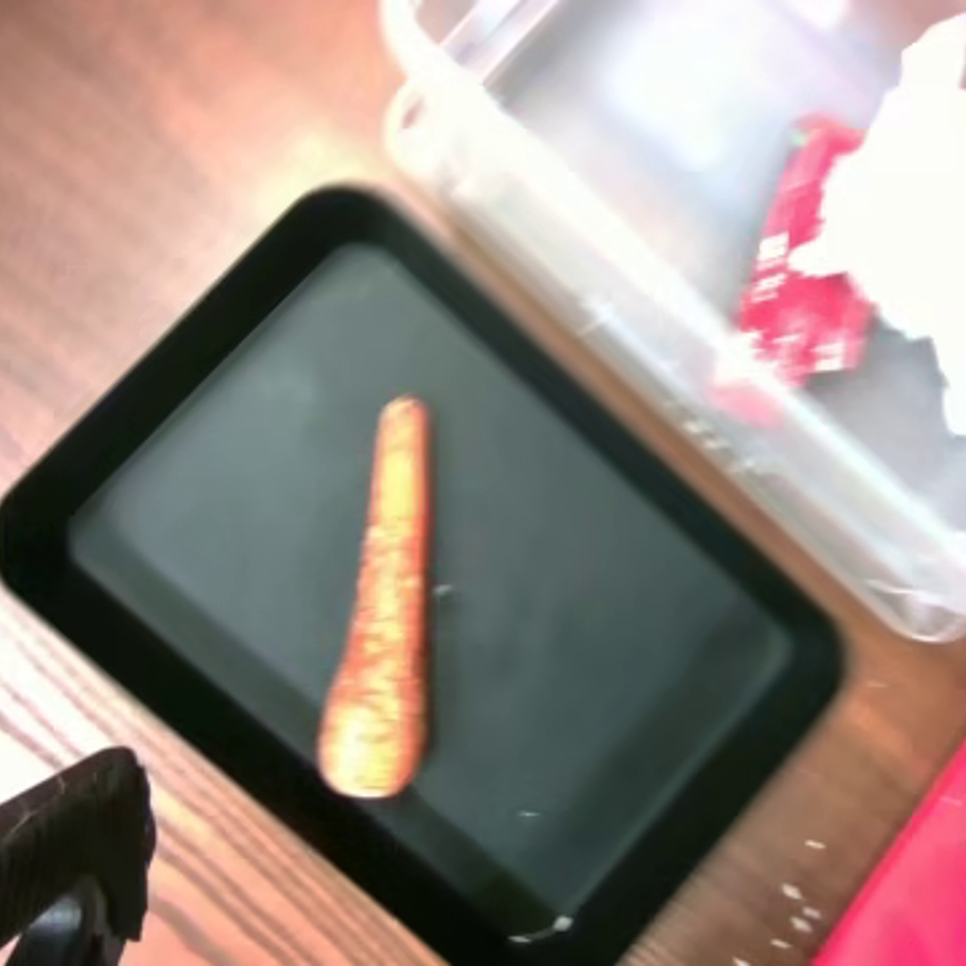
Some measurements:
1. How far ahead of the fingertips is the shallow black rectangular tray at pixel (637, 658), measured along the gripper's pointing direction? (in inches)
About 8.6 inches, forward only.
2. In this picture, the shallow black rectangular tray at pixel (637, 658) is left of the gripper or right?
Hmm, right.
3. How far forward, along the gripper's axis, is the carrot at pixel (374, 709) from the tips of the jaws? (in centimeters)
About 16.9 centimeters.
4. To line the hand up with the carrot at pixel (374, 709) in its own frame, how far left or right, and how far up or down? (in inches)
To center the carrot at pixel (374, 709) on the tool axis, the gripper moves 2.7 inches to the left and 5.2 inches down.
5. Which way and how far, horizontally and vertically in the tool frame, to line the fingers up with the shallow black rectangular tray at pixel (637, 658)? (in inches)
Move the gripper 1.1 inches to the right and 5.8 inches down.
